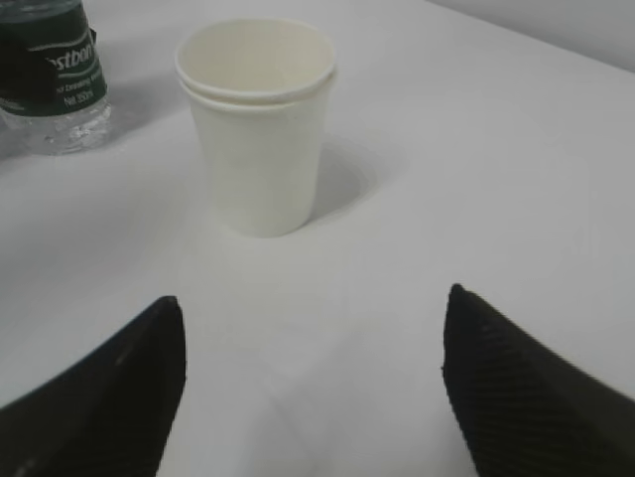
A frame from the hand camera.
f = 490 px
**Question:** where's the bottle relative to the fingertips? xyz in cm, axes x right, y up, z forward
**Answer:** -14.2, 10.6, 14.5

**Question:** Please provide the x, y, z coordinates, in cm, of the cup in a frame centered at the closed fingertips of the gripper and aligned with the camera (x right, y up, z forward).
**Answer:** -2.5, 6.3, 7.9

